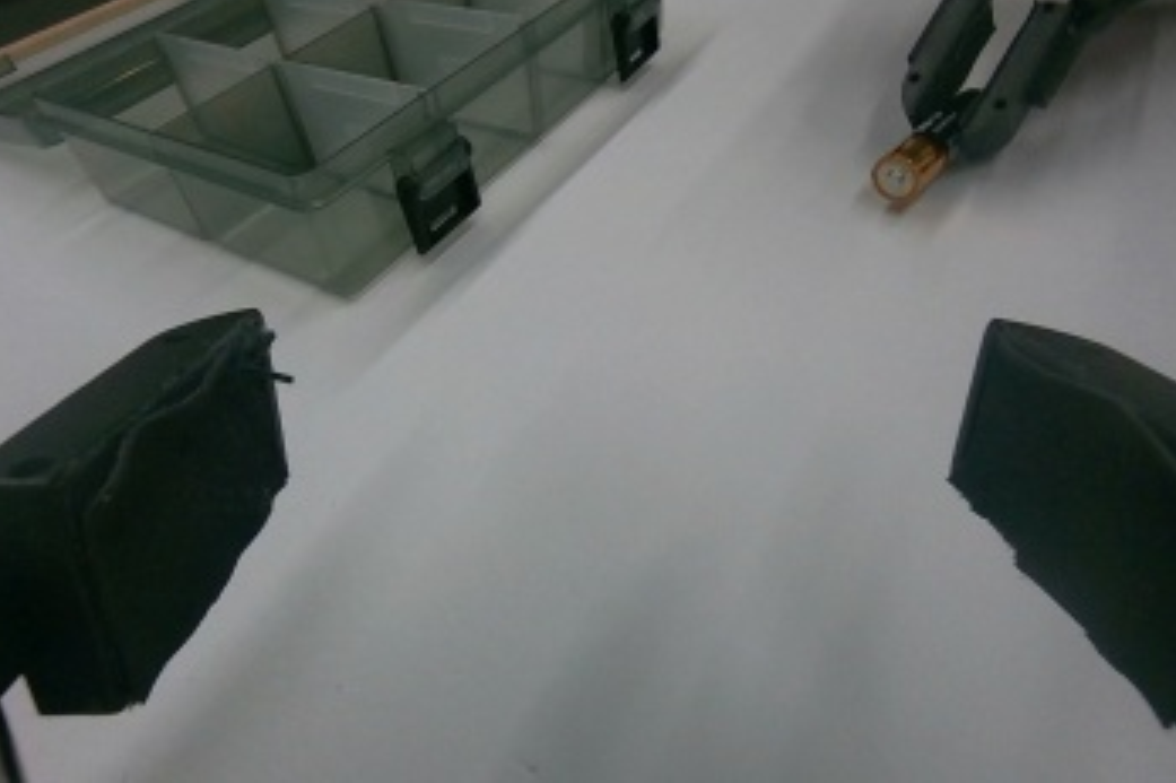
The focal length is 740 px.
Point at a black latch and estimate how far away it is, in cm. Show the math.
Pixel: (438, 194)
Endpoints: (423, 139), (453, 229)
Span in the image = √((453 - 423)² + (229 - 139)²) = 95 px
True span ≈ 2.8 cm
Distance = focal length · true span / span in the image = 740 · 2.8 / 95 = 21.8 cm
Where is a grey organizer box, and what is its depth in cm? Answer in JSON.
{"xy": [293, 113], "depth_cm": 24.0}
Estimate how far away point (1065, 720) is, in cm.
12.0
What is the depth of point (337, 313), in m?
0.210
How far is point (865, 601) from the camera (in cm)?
13.7
